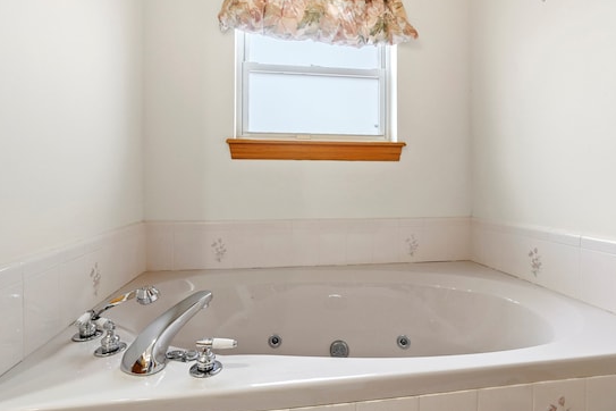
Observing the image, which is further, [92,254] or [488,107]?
[488,107]

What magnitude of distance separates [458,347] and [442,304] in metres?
0.17

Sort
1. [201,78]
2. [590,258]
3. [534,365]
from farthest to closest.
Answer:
[201,78]
[590,258]
[534,365]

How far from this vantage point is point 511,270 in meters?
1.44

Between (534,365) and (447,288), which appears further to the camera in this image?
(447,288)

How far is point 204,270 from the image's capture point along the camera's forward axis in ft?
5.07

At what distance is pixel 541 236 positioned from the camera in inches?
49.3

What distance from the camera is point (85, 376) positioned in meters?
0.71

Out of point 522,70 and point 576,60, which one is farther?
point 522,70

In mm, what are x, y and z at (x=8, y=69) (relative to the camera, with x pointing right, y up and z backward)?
(-651, 296, -761)

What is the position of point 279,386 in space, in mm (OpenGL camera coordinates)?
(-52, -340, -656)

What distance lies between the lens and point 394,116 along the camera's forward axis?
167 cm

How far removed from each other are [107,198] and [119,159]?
6.5 inches

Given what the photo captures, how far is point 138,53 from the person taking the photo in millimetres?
1454

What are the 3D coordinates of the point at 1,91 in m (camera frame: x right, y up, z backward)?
(-0.65, 0.24, -0.74)

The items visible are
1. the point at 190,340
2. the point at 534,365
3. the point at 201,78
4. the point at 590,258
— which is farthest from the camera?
the point at 201,78

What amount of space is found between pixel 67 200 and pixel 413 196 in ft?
4.51

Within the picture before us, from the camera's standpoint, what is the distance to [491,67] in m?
1.52

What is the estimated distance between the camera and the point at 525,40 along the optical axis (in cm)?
131

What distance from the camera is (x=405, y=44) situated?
163cm

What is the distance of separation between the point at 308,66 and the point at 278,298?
43.3 inches

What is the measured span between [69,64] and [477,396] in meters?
1.33

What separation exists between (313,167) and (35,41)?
1.04 metres
